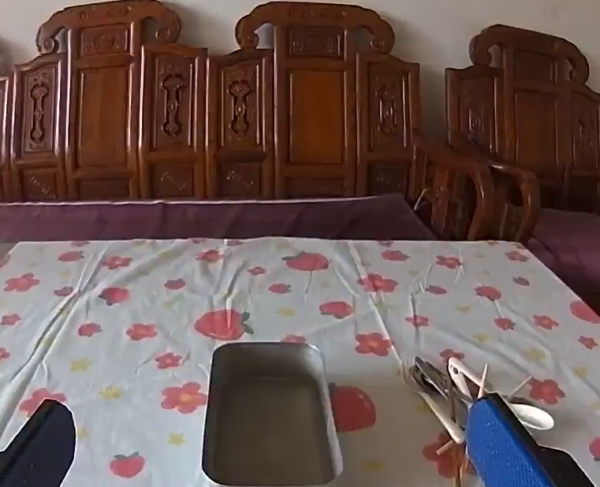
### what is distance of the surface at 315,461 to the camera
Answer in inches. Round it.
I'd estimate 18 inches.

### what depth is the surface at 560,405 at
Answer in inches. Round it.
I'd say 21 inches.

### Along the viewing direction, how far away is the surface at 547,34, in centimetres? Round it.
Roughly 154 centimetres from the viewpoint.

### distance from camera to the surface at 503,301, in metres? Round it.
0.76 metres.

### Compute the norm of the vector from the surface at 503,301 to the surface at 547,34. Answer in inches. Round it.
Best guess: 52 inches.

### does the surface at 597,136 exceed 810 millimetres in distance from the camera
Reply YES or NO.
YES

